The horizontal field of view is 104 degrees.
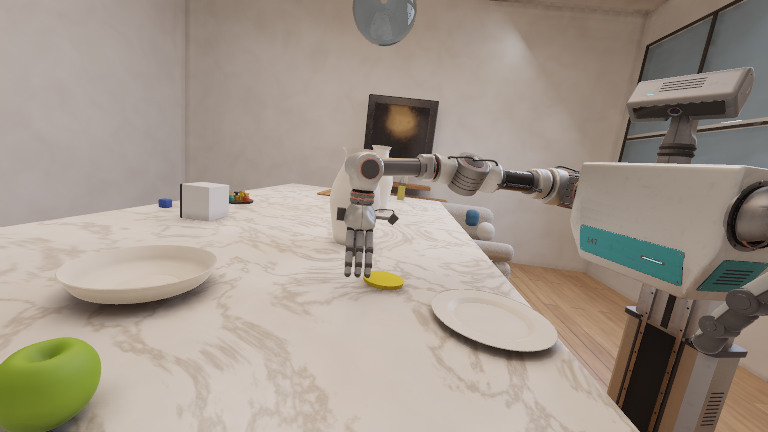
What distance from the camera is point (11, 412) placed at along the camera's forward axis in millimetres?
285

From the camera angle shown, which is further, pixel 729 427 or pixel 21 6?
pixel 21 6

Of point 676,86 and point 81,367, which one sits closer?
point 81,367

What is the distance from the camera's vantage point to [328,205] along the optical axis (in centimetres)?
199.2

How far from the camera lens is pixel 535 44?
4.132m

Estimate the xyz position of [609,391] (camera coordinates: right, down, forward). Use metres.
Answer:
(0.697, 0.543, 0.932)

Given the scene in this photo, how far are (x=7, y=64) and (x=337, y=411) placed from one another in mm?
4182

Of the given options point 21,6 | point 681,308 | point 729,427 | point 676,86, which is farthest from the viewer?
point 21,6

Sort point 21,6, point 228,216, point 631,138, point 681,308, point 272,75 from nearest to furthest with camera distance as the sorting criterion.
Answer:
point 681,308 → point 228,216 → point 21,6 → point 631,138 → point 272,75

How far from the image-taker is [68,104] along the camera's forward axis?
3094 mm

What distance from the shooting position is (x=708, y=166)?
0.577m

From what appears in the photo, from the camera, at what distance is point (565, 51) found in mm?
4117

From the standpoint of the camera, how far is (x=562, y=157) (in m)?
4.342

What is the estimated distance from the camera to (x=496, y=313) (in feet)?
2.294

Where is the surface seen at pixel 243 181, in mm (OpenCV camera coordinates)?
(-2228, -547, 4779)

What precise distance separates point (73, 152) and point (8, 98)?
664 millimetres

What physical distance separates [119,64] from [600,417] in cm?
509.3

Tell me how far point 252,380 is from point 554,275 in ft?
15.337

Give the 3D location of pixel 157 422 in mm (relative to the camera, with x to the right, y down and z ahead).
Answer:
(-256, 233, 341)

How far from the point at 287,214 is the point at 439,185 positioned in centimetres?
330.8

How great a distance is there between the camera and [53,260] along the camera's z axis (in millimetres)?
715

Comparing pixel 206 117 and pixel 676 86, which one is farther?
pixel 206 117

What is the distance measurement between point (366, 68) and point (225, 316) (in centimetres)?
444.5
